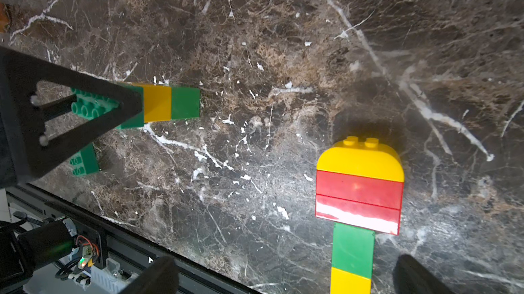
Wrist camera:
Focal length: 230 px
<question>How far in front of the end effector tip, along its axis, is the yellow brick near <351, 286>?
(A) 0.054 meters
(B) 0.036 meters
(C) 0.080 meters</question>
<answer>A</answer>
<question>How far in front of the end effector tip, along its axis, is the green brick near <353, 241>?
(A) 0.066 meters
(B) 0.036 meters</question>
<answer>A</answer>
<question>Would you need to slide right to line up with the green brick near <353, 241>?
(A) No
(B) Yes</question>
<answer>B</answer>
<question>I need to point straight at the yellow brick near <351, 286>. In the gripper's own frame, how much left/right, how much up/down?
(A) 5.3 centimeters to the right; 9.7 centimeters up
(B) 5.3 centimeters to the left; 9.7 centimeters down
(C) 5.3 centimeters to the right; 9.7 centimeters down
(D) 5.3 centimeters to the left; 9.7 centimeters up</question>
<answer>C</answer>
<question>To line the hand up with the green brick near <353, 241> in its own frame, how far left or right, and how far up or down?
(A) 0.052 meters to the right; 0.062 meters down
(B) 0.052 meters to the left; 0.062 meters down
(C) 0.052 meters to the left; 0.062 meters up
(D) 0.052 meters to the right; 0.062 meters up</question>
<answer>A</answer>
